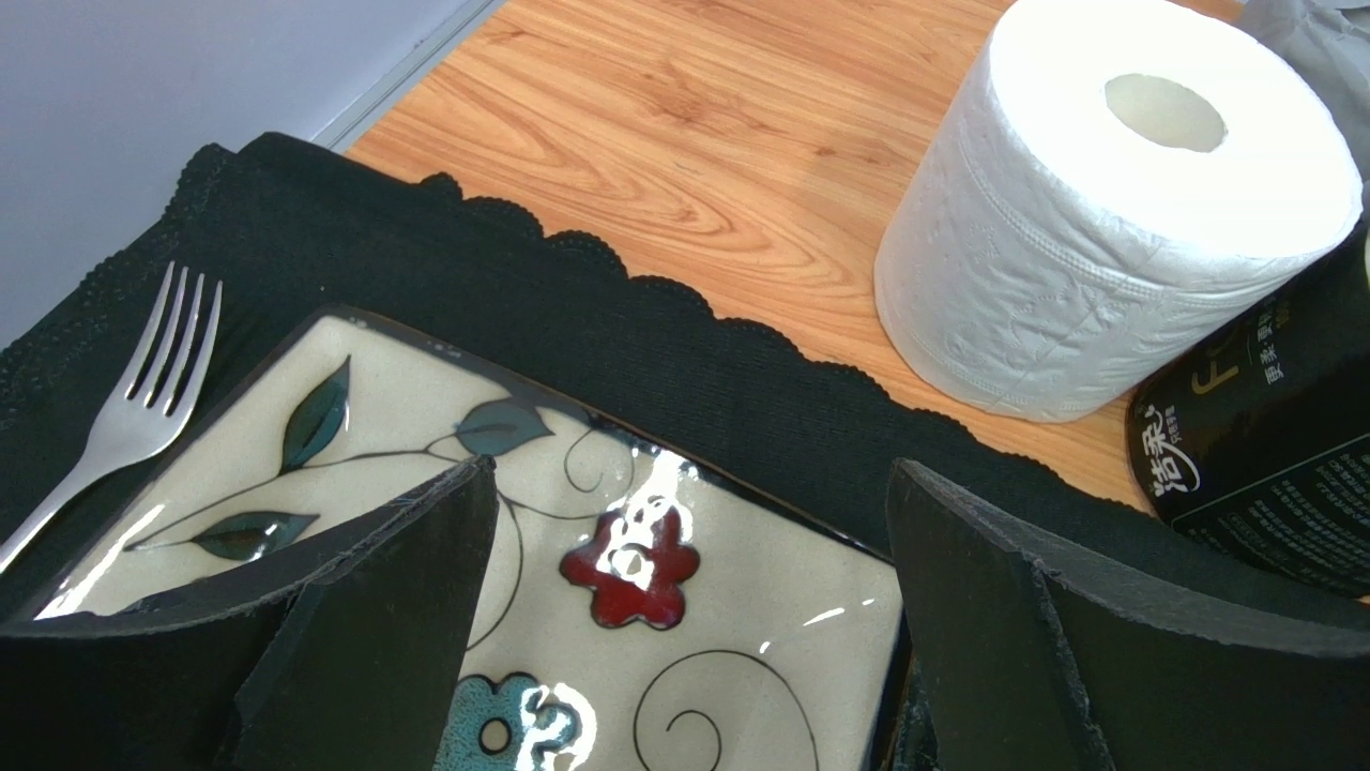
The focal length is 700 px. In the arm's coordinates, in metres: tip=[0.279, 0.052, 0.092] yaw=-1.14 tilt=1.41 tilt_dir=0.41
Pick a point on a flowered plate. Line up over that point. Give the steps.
Flowered plate: at (724, 644)
Spot straight below the gripper: (667, 565)
Error right in the picture ~ 0.017 m
Error up in the picture ~ -0.021 m
Picture right, in the arm's axes = (cos(yaw), sin(yaw)) = (cos(-1.14), sin(-1.14)) = (0.418, -0.909)
Picture up, in the arm's axes = (-sin(yaw), cos(yaw)) = (0.909, 0.418)
Move = error right * picture right + error up * picture up = 0.017 * (0.418, -0.909) + (-0.021) * (0.909, 0.418) = (-0.012, -0.024) m
Target = tip + move = (0.279, 0.052) + (-0.012, -0.024) = (0.267, 0.028) m
Distance to move = sqrt((-0.012)**2 + (-0.024)**2) = 0.027 m
Lined up already (within 0.02 m)? 0.027 >= 0.02, so no
